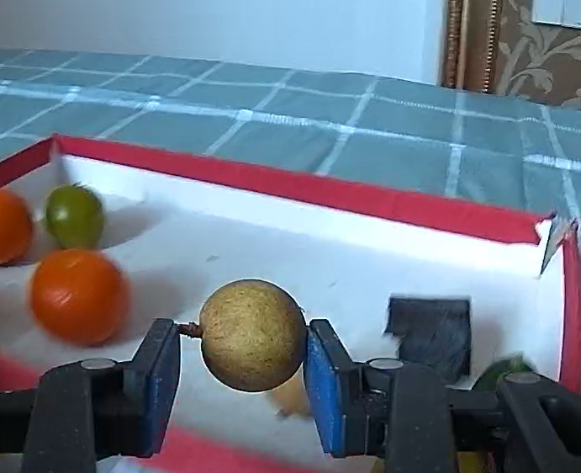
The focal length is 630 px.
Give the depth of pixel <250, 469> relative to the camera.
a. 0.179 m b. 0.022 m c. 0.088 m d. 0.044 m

a. 0.179 m

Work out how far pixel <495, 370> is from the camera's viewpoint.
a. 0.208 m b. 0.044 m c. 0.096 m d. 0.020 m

a. 0.208 m

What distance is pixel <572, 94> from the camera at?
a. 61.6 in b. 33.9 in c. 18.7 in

b. 33.9 in

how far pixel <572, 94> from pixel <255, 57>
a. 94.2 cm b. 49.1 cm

b. 49.1 cm

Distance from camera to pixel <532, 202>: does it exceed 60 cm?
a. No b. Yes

a. No

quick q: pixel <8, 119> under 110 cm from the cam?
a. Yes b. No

a. Yes

